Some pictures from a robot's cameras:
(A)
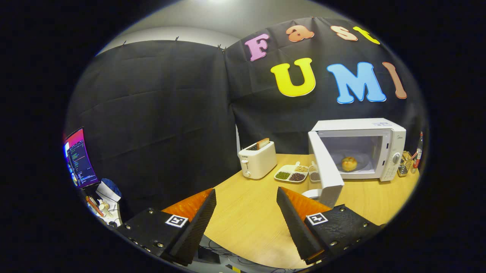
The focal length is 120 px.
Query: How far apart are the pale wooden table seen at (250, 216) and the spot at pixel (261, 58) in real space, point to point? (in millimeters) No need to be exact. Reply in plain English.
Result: The actual distance between the pale wooden table seen at (250, 216) and the spot at pixel (261, 58) is close to 1147 mm.
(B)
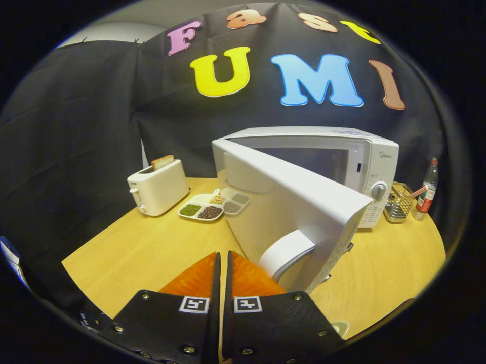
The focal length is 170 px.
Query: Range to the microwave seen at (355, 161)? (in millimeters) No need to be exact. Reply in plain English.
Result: The picture puts the microwave seen at (355, 161) at a depth of 272 mm.
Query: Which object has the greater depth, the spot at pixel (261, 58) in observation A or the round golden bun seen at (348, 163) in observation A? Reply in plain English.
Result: Between the spot at pixel (261, 58) in observation A and the round golden bun seen at (348, 163) in observation A, the object deeper in the scene is the spot at pixel (261, 58) in observation A.
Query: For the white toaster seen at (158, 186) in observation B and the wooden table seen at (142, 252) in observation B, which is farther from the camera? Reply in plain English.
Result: When the white toaster seen at (158, 186) in observation B and the wooden table seen at (142, 252) in observation B are compared by camera distance, the farther is the white toaster.
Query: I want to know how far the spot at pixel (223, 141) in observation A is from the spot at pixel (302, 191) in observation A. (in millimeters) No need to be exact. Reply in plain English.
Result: The real-world distance between the spot at pixel (223, 141) in observation A and the spot at pixel (302, 191) in observation A is approximately 735 mm.
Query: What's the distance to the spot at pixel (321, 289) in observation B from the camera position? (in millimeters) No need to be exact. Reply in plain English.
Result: Seen from the camera, the spot at pixel (321, 289) in observation B lies at a depth of 207 mm.
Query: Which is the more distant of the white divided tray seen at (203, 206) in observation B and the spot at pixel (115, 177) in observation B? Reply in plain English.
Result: Out of the white divided tray seen at (203, 206) in observation B and the spot at pixel (115, 177) in observation B, the one further from the camera is the spot at pixel (115, 177) in observation B.
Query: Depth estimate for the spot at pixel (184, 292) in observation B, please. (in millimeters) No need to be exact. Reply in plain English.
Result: The depth of the spot at pixel (184, 292) in observation B is 73 mm.
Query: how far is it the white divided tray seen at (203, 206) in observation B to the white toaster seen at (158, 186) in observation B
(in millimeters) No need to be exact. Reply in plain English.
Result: The 3D distance between the white divided tray seen at (203, 206) in observation B and the white toaster seen at (158, 186) in observation B comes to 166 mm.
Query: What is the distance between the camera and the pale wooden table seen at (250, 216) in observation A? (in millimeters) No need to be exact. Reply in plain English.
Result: The pale wooden table seen at (250, 216) in observation A lies at roughly 348 mm from the camera.
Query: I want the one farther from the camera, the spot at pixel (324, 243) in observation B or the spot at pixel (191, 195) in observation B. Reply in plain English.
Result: Between the spot at pixel (191, 195) in observation B and the spot at pixel (324, 243) in observation B, the one that lies farther from the camera is the spot at pixel (191, 195) in observation B.
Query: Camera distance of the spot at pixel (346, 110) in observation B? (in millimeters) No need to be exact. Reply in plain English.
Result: The spot at pixel (346, 110) in observation B lies at roughly 515 mm from the camera.
